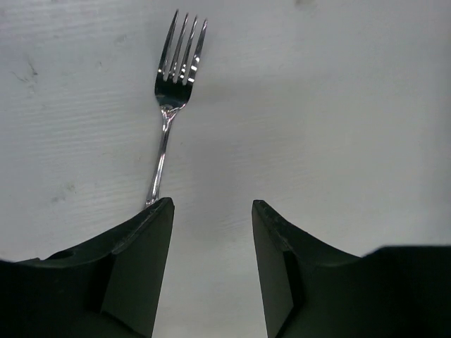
### distance gripper fingertips→the fork at x=173, y=77?
9.9 centimetres

